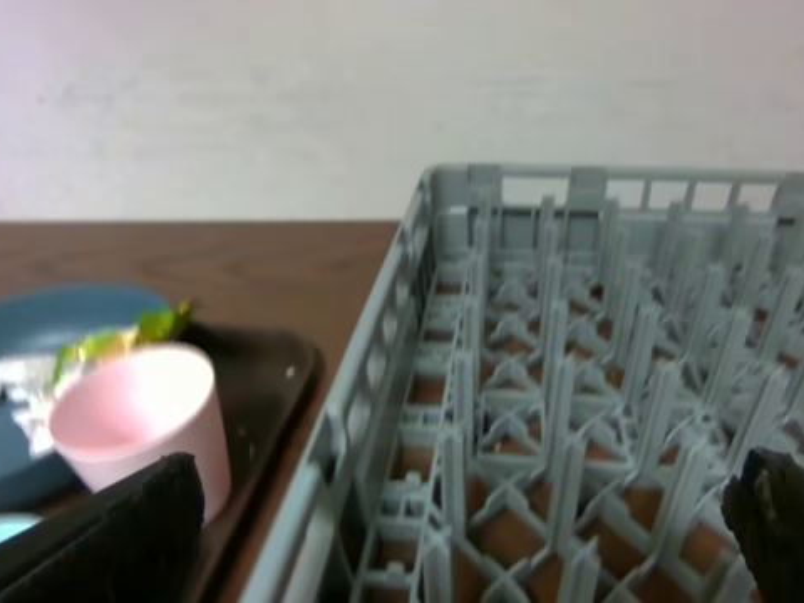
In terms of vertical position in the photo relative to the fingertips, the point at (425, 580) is further down.
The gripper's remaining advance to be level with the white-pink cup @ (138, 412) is 17.1 cm.
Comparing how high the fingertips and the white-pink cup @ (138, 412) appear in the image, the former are lower.
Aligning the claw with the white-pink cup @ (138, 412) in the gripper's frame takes 17.7 cm to the left and 10.9 cm down.
